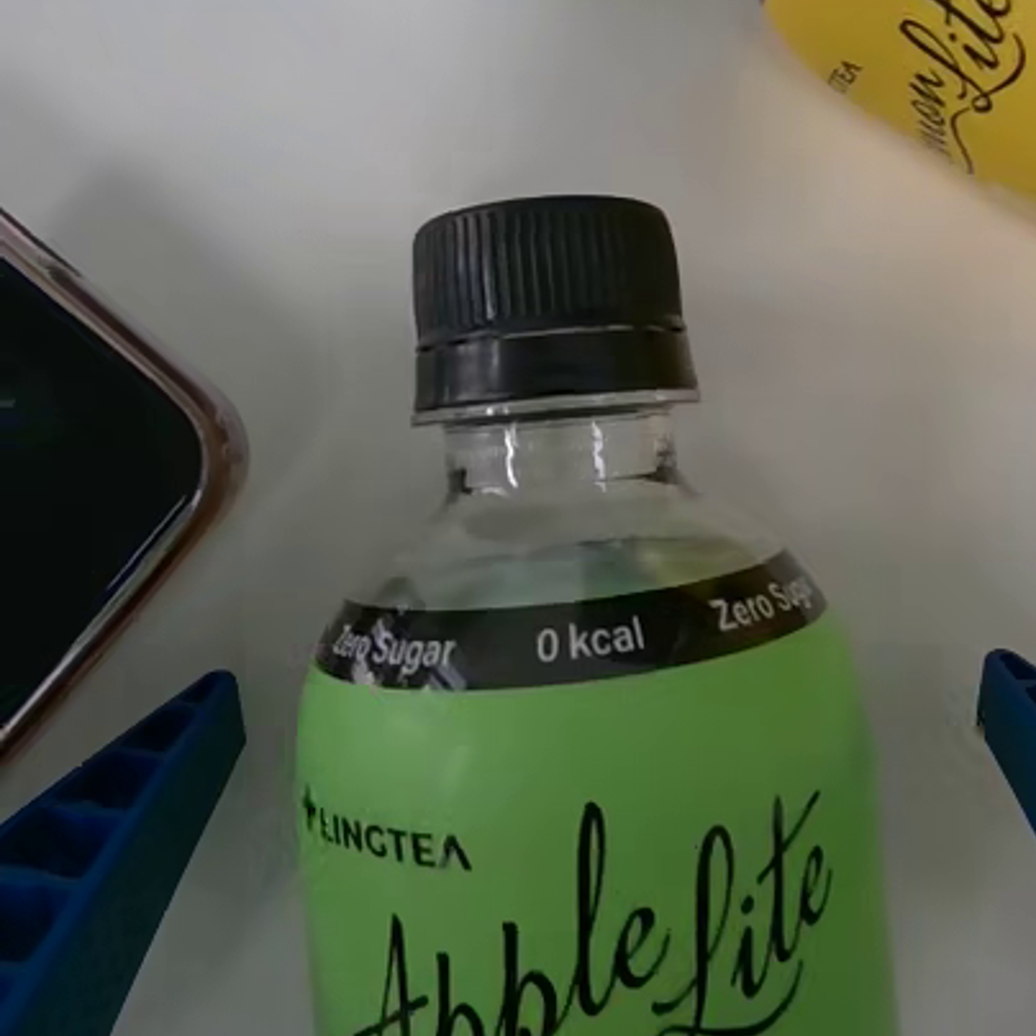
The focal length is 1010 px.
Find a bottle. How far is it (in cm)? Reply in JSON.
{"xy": [591, 834], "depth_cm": 8.3}
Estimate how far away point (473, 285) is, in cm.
10.3
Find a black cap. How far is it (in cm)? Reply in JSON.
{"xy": [524, 298], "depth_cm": 10.1}
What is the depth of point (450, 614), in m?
0.092
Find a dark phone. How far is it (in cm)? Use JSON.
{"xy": [103, 462], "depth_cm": 10.8}
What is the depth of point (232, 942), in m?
0.144
